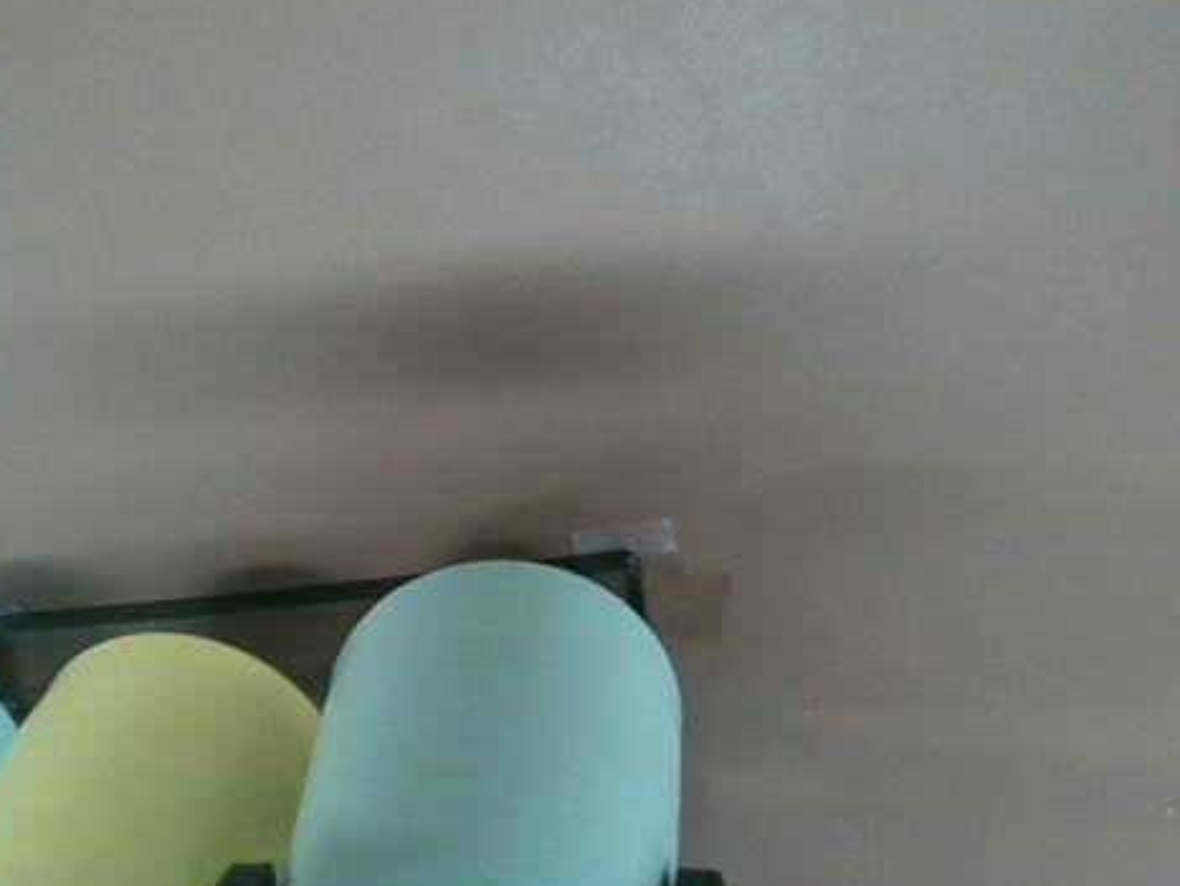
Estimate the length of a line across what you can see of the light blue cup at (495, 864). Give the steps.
Actual span ≈ 5.6 cm
Opposite edges: (292, 851), (668, 875)
Span in pixels = √((668 − 292)² + (875 − 851)²) = 377 px
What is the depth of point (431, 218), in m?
0.27
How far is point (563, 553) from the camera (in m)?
0.30
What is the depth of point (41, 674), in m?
0.32
